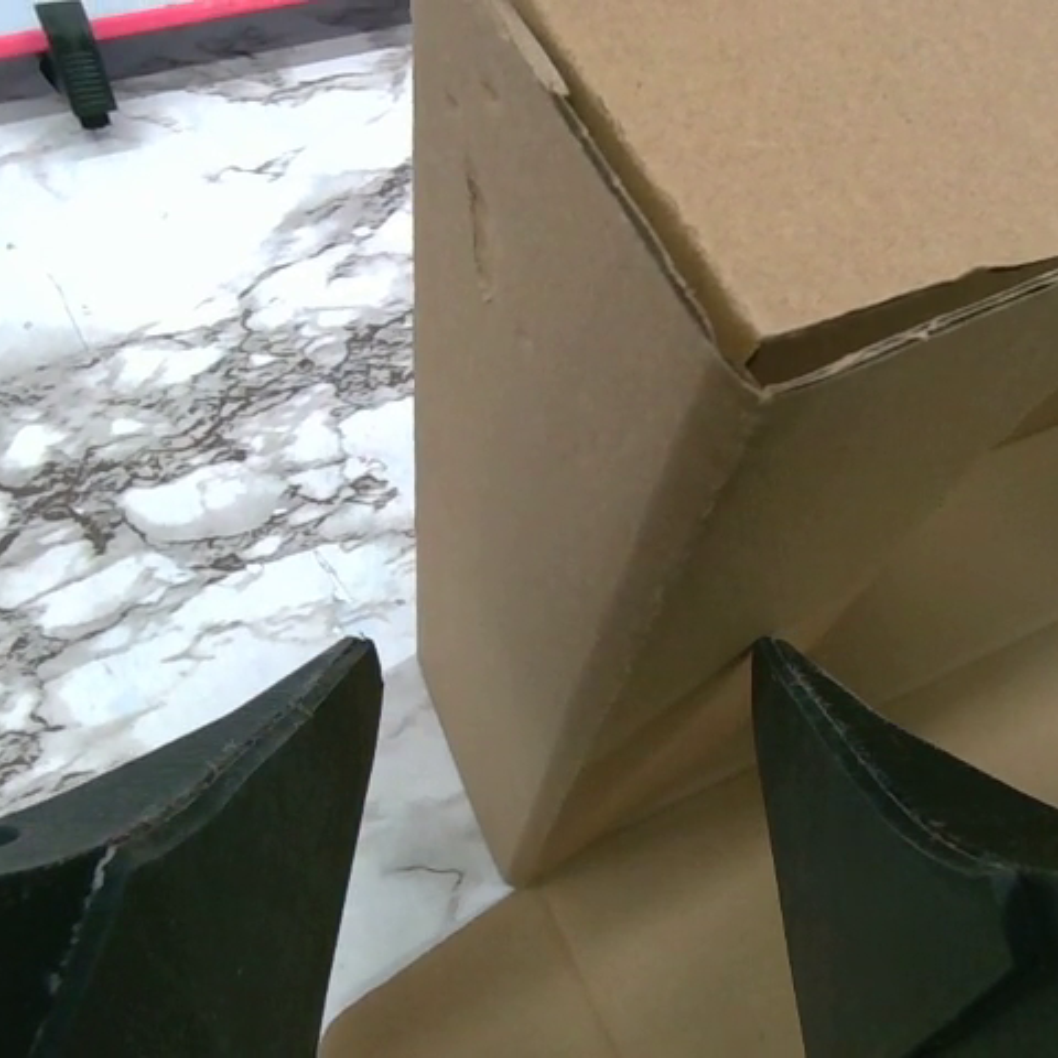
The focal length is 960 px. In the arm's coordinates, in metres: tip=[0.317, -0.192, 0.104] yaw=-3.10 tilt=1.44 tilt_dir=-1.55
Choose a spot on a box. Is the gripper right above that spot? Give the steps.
Box: pixel (836, 236)
Where the gripper would land: (561, 660)
Error right in the picture ≈ 0.010 m
Error up in the picture ≈ -0.006 m (measured parallel to the ground, though from here the point appears above the landing spot)
Picture right, in the arm's axes = (cos(yaw), sin(yaw)) = (cos(-3.10), sin(-3.10)) = (-0.999, -0.042)
Picture up, in the arm's axes = (-sin(yaw), cos(yaw)) = (0.042, -0.999)
Move = error right * picture right + error up * picture up = 0.010 * (-0.999, -0.042) + (-0.006) * (0.042, -0.999) = (-0.010, 0.006) m
Goal = tip + move = (0.317, -0.192) + (-0.010, 0.006) = (0.307, -0.186) m
Length of the move = sqrt((-0.010)^2 + 0.006^2) = 0.012 m
Lined up (within 0.02 m)? 0.012 < 0.02, so yes
